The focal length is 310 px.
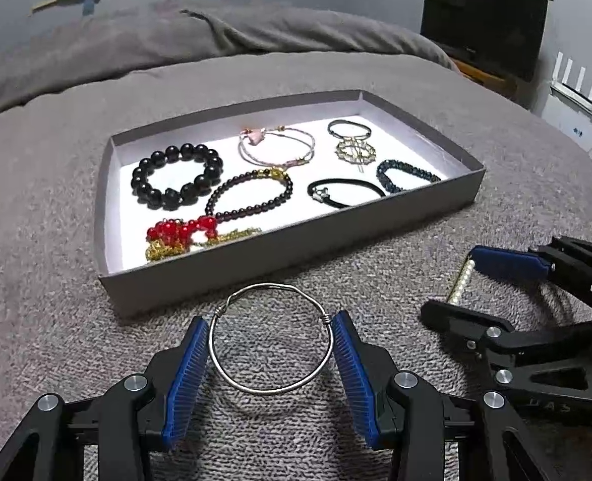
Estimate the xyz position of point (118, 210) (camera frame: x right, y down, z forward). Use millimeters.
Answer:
(-138, -24, 214)

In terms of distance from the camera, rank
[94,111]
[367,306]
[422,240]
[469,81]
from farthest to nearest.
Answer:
[469,81] → [94,111] → [422,240] → [367,306]

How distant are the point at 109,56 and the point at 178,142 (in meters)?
0.467

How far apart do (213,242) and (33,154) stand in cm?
32.2

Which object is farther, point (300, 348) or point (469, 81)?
point (469, 81)

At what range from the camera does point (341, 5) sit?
2033mm

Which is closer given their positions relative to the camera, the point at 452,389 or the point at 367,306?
the point at 452,389

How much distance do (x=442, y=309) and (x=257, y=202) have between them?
5.94 inches

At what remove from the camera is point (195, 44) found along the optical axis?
0.566 m

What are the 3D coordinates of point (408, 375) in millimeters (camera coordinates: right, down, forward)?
(32, 38, 78)

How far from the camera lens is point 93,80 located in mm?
498

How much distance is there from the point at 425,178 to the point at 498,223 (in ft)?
0.260

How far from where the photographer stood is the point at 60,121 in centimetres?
35.6

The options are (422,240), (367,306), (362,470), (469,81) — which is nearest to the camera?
(362,470)

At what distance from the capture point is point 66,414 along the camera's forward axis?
0.186ft

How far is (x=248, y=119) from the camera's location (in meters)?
0.307

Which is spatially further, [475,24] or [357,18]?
[475,24]

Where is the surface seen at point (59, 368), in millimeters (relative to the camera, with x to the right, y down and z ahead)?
(-129, 71, 124)

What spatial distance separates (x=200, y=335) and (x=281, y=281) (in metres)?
0.080

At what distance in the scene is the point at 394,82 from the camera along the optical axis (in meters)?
0.517

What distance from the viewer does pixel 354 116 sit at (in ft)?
1.174

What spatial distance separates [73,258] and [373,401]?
211 millimetres

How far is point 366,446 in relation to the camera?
4.38 inches
